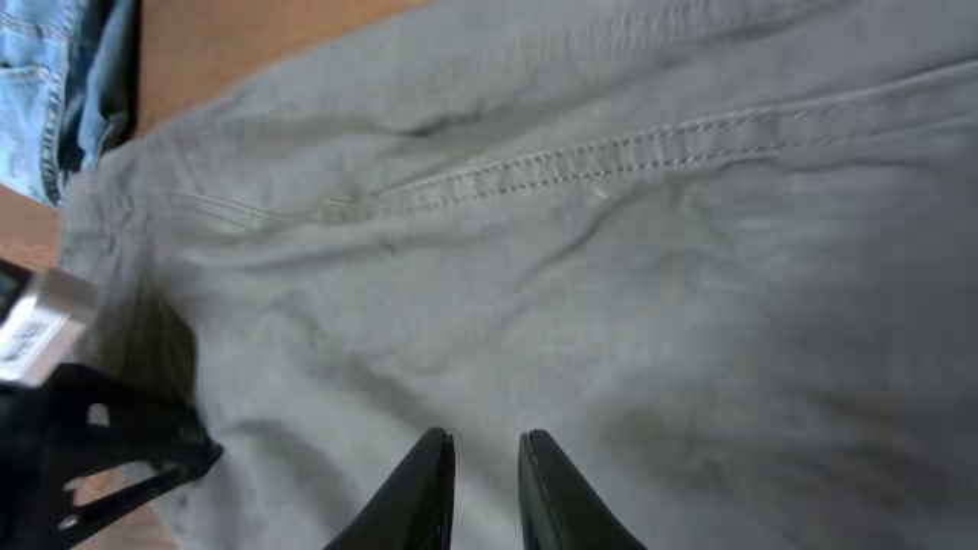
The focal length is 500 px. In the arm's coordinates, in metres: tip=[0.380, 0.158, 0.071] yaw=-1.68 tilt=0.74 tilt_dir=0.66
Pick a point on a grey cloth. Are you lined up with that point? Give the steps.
Grey cloth: at (586, 219)
Where the gripper would land if lowered straight down: (618, 395)
Error right in the image ≈ -0.011 m
Error up in the image ≈ 0.059 m
Image right, in the arm's axes = (cos(yaw), sin(yaw)) = (cos(-1.68), sin(-1.68)) = (-0.109, -0.994)
Image up, in the arm's axes = (-sin(yaw), cos(yaw)) = (0.994, -0.109)
Move = error right × image right + error up × image up = -0.011 × (-0.109, -0.994) + 0.059 × (0.994, -0.109) = (0.060, 0.005) m
New position = tip + move = (0.380, 0.158) + (0.060, 0.005) = (0.440, 0.163) m
Length of the move = √(0.060² + 0.005²) = 0.060 m
Lined up (within 0.02 m)? 0.060 ≥ 0.02, so no
